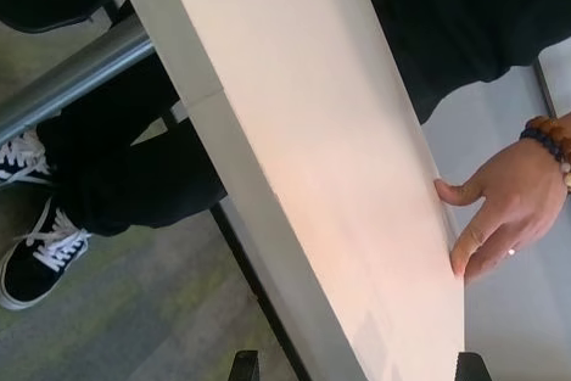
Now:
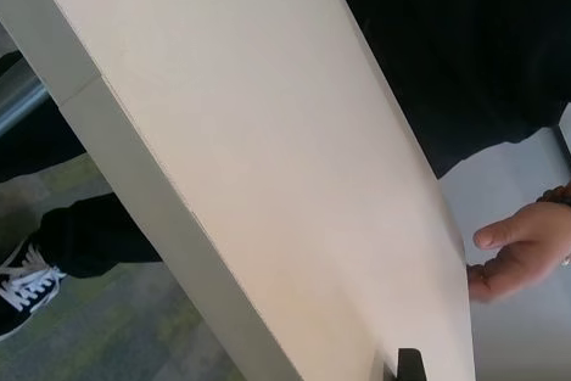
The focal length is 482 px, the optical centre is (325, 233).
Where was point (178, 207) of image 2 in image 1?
[261, 184]
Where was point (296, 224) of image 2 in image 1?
[336, 207]
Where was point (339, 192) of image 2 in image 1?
[366, 187]
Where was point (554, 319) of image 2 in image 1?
[543, 332]
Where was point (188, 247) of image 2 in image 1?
[264, 214]
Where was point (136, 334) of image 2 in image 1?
[141, 308]
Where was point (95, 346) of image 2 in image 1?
[101, 316]
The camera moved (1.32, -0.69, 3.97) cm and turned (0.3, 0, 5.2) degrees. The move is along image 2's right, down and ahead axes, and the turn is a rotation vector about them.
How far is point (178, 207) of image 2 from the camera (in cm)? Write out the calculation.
Match in image 1: (261, 184)
Lens distortion: small
Corrected for the turn = (261, 184) rotated by (-0.3, 0, -5.2) degrees = (257, 193)
Parallax in x = 257 - 178 = 79 px
Pixels from centre = 257 - 325 = -68 px
Depth = (focal length * move right - pixels from centre * move ahead) / parallax = (482 * 1.32 - (-68) * 3.97) / 79 = (636.24 - (-269.96)) / 79 = 906.2 / 79 = 11.5 cm
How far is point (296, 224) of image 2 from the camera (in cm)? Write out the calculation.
Match in image 1: (336, 207)
Lens distortion: small
Corrected for the turn = (336, 207) rotated by (-0.3, 0, -5.2) degrees = (334, 209)
Parallax in x = 334 - 296 = 38 px
Pixels from centre = 334 - 325 = 9 px
Depth = (focal length * move right - pixels from centre * move ahead) / parallax = (482 * 1.32 - 9 * 3.97) / 38 = (636.24 - 35.73) / 38 = 600.51 / 38 = 15.8 cm
